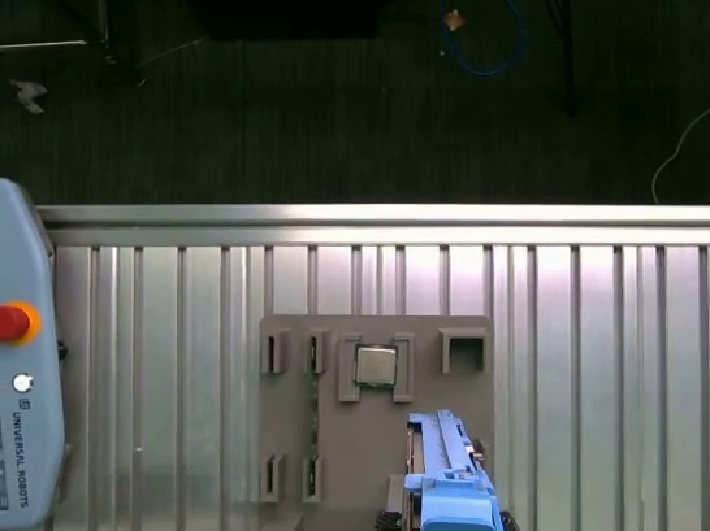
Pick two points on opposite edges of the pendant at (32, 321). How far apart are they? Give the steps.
Actual size ≈ 26.8 cm
Edges: (32, 207), (32, 527)
Size in pixels = 527 - 207 = 320 px
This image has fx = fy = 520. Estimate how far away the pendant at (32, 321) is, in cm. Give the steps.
Depth = focal length × actual size / size in pixels = 520 × 26.8 / 320 = 43.5 cm
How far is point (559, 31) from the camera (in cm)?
123.6
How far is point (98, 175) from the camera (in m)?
1.29
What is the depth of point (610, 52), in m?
1.32
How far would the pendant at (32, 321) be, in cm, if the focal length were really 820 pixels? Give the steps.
Depth = focal length × actual size / size in pixels = 820 × 26.8 / 320 = 68.7 cm
